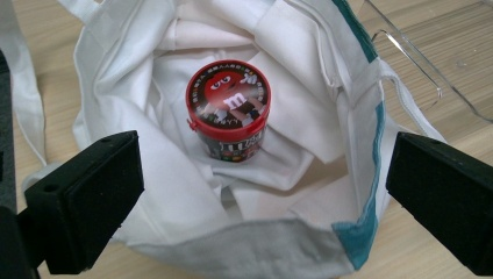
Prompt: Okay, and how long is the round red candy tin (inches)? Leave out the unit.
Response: 3.2

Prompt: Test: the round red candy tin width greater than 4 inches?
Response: No.

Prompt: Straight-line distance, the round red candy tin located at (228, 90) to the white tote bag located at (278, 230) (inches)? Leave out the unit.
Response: 4.2

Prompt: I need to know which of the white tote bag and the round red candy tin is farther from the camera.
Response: round red candy tin

